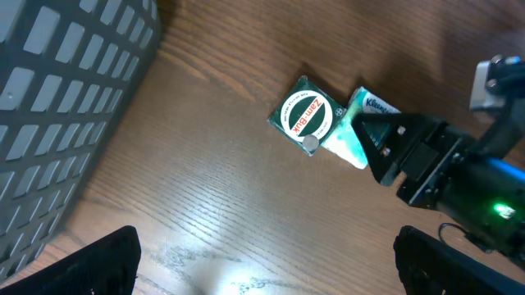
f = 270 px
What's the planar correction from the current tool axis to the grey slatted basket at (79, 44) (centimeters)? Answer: It's 12.2 centimeters left and 5.7 centimeters up in the gripper's frame.
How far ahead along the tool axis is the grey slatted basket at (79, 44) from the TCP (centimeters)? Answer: About 11.5 centimeters, forward only.
